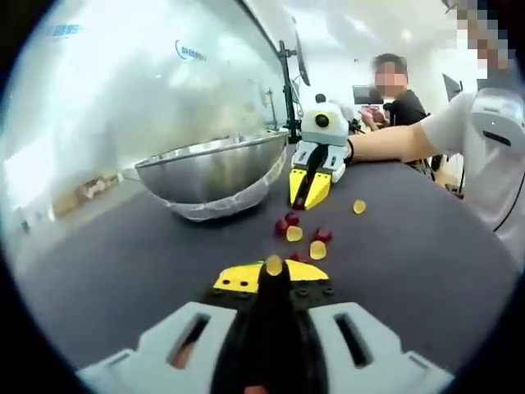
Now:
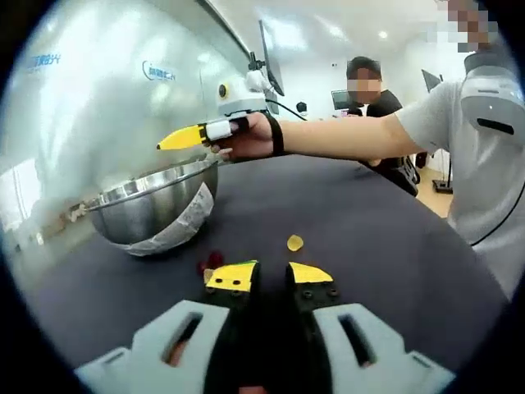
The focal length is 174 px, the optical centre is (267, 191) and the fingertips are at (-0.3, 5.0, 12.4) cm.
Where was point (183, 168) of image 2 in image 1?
[243, 137]
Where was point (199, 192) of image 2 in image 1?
[275, 157]
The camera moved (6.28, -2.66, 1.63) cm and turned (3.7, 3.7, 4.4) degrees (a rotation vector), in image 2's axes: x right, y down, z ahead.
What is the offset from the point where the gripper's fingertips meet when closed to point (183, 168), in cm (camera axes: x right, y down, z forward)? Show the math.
Match in image 1: (243, 137)
Lens distortion: too large to triangulate
Depth ~ 27.8 cm
Right of the camera ~ -14.8 cm
Down from the camera ~ -4.0 cm
Offset = (right, down, depth) - fingertips = (-14.8, -4.0, 27.8) - (-0.3, 5.0, 12.4) = (-14.5, -9.0, 15.4) cm
Is that point where the fingertips would close? no
